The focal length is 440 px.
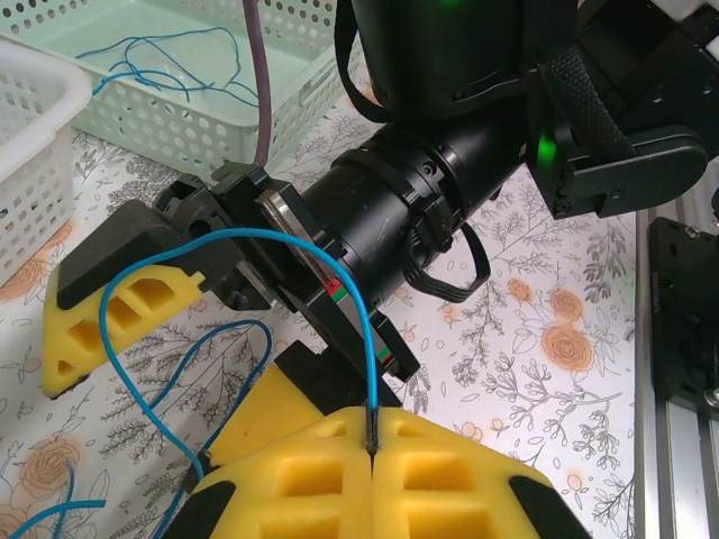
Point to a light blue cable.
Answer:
(225, 235)

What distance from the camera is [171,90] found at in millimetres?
444

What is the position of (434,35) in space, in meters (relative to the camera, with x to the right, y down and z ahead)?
(0.021, -0.070, 0.129)

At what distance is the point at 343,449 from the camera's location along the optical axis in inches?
2.88

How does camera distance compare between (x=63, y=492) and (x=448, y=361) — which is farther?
(x=448, y=361)

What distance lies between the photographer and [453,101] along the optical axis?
5.72 inches

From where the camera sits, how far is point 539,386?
302 millimetres

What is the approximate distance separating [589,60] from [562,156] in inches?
1.70

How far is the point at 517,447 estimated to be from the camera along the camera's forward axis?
10.76 inches

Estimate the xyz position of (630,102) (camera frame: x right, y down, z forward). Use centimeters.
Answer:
(9.4, -5.9, 15.3)

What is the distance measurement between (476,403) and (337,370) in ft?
0.462

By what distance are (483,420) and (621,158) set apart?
188 millimetres

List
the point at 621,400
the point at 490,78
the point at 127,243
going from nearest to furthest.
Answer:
the point at 127,243 → the point at 490,78 → the point at 621,400

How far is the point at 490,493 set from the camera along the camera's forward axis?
6.0cm

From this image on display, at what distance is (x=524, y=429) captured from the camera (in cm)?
28.1

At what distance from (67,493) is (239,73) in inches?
16.58

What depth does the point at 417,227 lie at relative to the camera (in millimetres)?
159

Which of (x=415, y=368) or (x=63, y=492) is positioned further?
(x=63, y=492)
